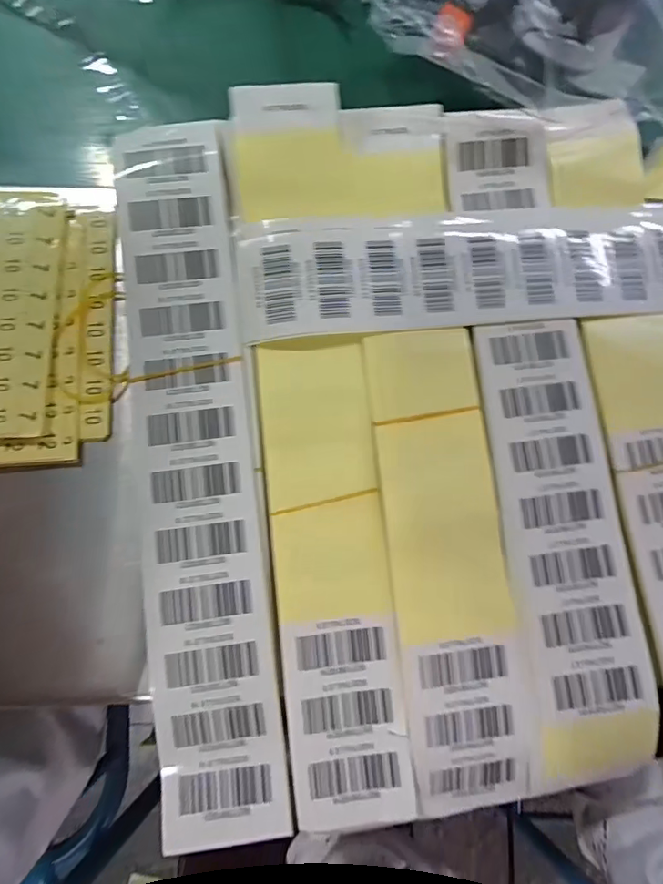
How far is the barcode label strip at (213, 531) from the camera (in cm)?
23.1
